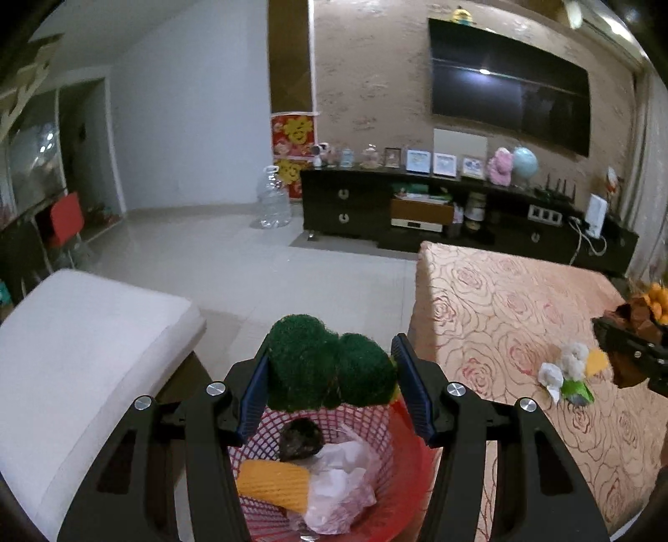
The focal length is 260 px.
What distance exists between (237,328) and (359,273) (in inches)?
24.55

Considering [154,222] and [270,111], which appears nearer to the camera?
[270,111]

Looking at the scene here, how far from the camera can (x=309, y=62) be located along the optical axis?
4.220 ft

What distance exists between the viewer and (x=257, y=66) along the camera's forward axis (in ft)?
4.50

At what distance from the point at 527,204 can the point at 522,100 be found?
0.71 m

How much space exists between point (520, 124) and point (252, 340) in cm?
188.0

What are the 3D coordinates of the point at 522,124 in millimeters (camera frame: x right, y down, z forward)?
(1167, -950, 1071)

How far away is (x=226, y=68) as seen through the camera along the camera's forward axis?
4.604ft

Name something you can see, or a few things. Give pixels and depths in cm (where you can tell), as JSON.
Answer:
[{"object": "green fuzzy scrubber", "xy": [330, 367], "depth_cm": 9.8}, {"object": "rose-patterned table", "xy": [522, 300], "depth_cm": 41.9}, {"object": "red basket", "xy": [401, 471]}]

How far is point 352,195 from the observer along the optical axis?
4.371ft

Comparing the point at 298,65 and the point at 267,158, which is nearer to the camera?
the point at 298,65

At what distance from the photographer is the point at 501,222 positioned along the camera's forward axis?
3.705 ft

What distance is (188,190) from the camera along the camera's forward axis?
210.8cm

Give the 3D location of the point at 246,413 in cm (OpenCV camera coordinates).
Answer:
(-2.7, 4.3, 7.0)

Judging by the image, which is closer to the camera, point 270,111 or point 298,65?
point 298,65

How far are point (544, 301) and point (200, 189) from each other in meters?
2.53

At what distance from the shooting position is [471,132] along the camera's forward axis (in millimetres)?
1303

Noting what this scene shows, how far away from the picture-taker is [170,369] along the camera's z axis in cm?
34.9
